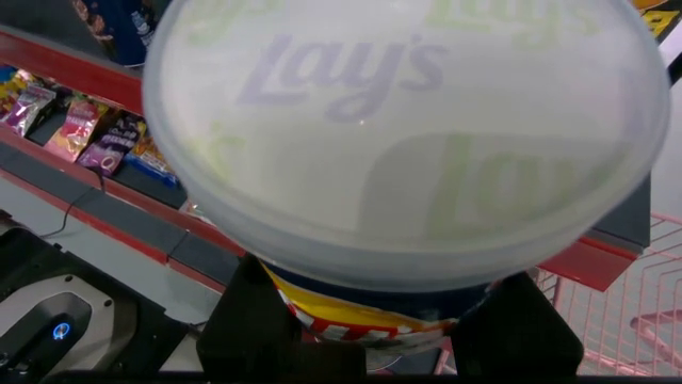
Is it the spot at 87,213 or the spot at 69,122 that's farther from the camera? the spot at 87,213
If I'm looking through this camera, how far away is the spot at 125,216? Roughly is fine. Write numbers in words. one hundred twenty-three centimetres
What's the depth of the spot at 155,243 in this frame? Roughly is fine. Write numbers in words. one hundred seventeen centimetres
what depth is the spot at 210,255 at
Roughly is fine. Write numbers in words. one hundred fourteen centimetres
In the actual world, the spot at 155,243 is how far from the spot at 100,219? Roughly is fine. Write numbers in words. twenty-four centimetres
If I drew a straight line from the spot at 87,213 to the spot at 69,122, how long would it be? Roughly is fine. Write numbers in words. forty-nine centimetres
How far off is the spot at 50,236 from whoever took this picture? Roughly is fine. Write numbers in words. one hundred twenty-nine centimetres
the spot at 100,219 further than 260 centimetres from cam no
